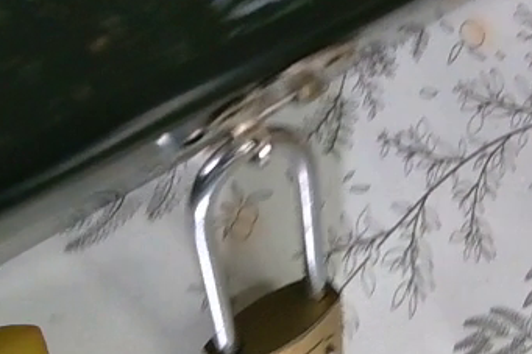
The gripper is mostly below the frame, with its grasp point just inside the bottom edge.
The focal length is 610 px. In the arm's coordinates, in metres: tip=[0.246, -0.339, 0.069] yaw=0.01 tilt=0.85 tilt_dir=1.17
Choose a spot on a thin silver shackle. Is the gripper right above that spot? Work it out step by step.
Thin silver shackle: pixel (311, 233)
Spot straight below the gripper: (258, 344)
Gap right in the picture: about 0.017 m
Gap up in the picture: about 0.025 m
Picture right, in the arm's axes = (cos(yaw), sin(yaw)) = (cos(0.01), sin(0.01)) = (1.000, 0.010)
Picture up, in the arm's axes = (-sin(yaw), cos(yaw)) = (-0.010, 1.000)
Move = gap right * picture right + gap up * picture up = 0.017 * (1.000, 0.010) + 0.025 * (-0.010, 1.000) = (0.017, 0.025) m
Goal = tip + move = (0.246, -0.339) + (0.017, 0.025) = (0.263, -0.314) m
Length of the move = sqrt(0.017^2 + 0.025^2) = 0.030 m
Lined up (within 0.02 m)? 0.030 >= 0.02, so no
